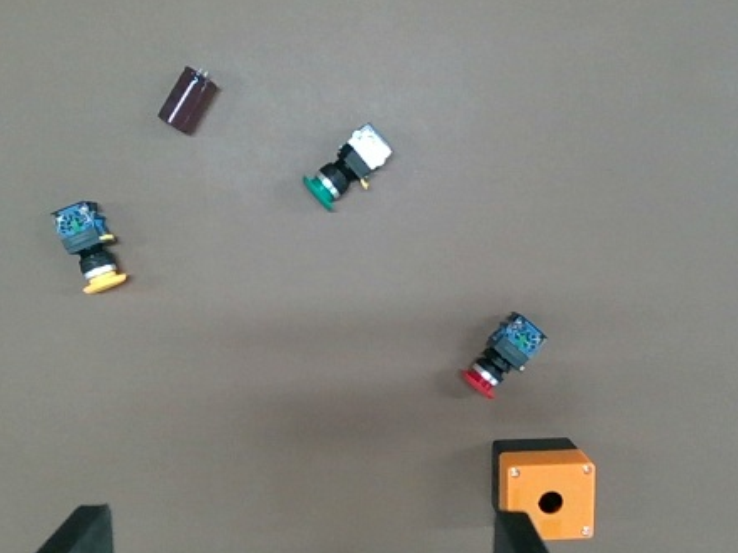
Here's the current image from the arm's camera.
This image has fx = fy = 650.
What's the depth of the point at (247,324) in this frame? roughly 24.0 inches
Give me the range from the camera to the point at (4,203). roughly 23.1 inches
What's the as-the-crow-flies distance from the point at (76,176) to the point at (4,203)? roughly 2.9 inches
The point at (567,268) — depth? roughly 24.1 inches
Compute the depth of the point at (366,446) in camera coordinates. roughly 24.7 inches
